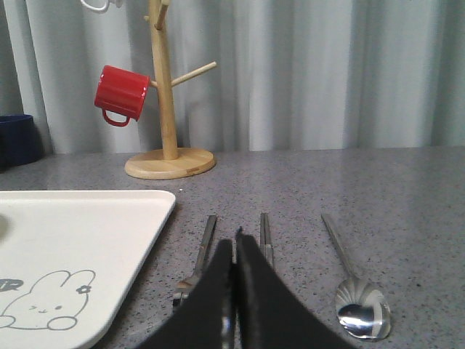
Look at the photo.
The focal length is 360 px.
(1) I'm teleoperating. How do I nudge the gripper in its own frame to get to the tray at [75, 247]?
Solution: 15.7 centimeters left, 12.8 centimeters down and 20.5 centimeters forward
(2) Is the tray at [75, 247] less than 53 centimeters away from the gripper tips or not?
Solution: yep
